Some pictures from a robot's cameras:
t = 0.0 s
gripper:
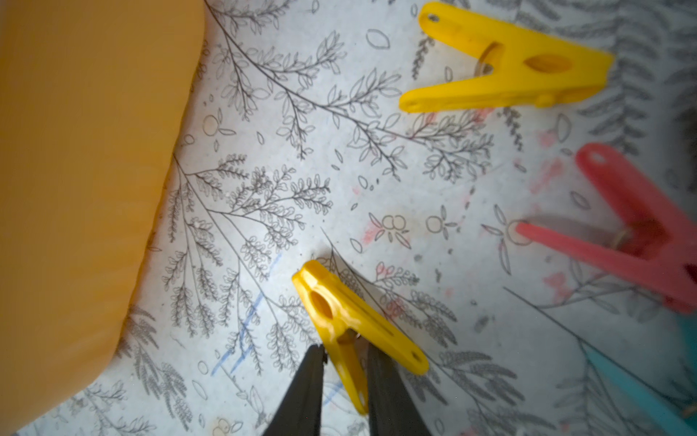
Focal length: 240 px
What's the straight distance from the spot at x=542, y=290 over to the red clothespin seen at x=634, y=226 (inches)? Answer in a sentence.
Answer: From the spot at x=542, y=290 to the red clothespin seen at x=634, y=226 it is 1.2 in.
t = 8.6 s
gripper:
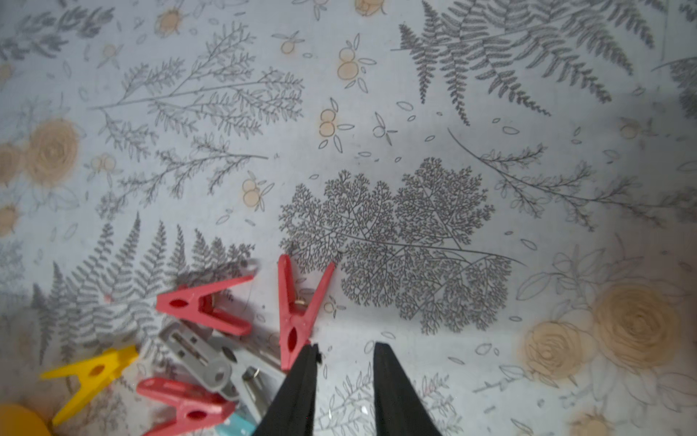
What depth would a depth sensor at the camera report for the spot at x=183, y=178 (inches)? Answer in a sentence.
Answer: The estimated depth of the spot at x=183, y=178 from the camera is 6.3 in.
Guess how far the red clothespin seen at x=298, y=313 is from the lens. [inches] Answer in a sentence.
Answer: Seen from the camera, the red clothespin seen at x=298, y=313 lies at a depth of 5.2 in.
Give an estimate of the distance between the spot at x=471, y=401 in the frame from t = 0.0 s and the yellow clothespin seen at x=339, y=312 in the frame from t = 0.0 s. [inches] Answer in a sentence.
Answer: The spot at x=471, y=401 in the frame from t = 0.0 s and the yellow clothespin seen at x=339, y=312 in the frame from t = 0.0 s sit about 2.2 in from each other.
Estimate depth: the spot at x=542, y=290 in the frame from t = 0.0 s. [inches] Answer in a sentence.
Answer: Looking through the camera, the spot at x=542, y=290 in the frame from t = 0.0 s is about 3.2 in away.
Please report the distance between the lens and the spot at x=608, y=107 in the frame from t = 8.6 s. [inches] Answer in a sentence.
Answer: The distance between the camera and the spot at x=608, y=107 in the frame from t = 8.6 s comes out to 5.2 in.
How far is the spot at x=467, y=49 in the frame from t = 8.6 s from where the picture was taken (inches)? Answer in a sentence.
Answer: The spot at x=467, y=49 in the frame from t = 8.6 s appears at a camera distance of 5.7 in.
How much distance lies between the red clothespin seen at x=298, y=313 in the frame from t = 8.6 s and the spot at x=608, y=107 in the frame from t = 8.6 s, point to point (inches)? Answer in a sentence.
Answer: Going straight from the red clothespin seen at x=298, y=313 in the frame from t = 8.6 s to the spot at x=608, y=107 in the frame from t = 8.6 s covers 7.8 in.
